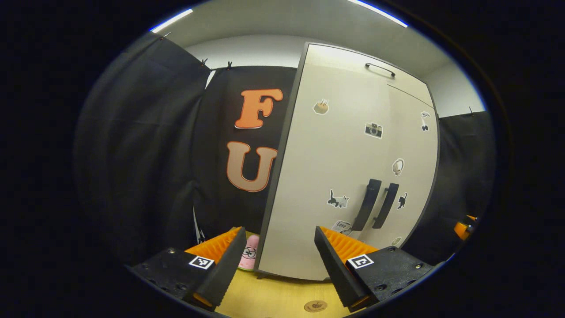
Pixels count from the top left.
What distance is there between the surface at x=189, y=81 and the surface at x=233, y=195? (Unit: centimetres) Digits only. 93.9
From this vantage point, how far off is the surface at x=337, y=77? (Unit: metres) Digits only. 0.308
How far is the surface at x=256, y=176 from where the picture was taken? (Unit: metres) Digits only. 0.851
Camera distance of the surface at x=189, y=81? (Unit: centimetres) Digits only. 63.9
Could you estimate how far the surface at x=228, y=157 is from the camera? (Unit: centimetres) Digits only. 84.7
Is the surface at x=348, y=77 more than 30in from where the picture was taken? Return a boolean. False
